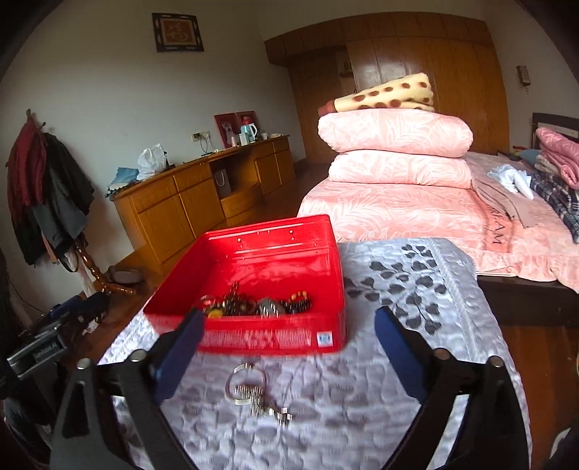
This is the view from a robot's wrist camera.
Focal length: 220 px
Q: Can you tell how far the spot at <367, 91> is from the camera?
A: 735 mm
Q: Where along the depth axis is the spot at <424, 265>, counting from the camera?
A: 306 mm
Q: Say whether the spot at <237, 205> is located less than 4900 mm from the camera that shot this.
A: yes
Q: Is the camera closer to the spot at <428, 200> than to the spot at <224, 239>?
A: no
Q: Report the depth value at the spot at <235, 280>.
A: 381 mm
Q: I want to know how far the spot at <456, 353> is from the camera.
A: 169 mm
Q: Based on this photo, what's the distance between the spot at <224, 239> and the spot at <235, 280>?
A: 89 mm
